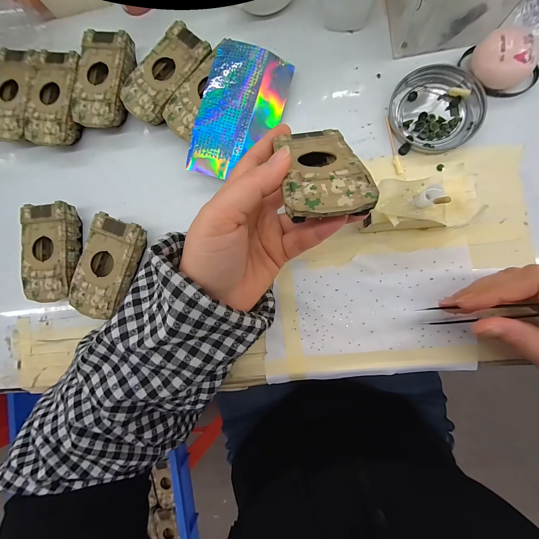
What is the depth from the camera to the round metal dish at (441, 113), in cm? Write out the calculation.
Edges: (388, 108), (487, 108)
Physical span parallel to the image plane ≈ 9.0 cm
Apparent span = 487 - 388 = 99 px
Focal length ≈ 240 px
Distance = focal length * physical span / apparent span = 240 * 9.0 / 99 = 21.8 cm
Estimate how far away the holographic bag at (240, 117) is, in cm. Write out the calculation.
Edges: (260, 47), (220, 179)
Physical span parallel to the image plane ≈ 13.5 cm
Apparent span = sqrt((260 - 220)^2 + (179 - 47)^2) = 138 px
Distance = focal length * physical span / apparent span = 240 * 13.5 / 138 = 23.5 cm
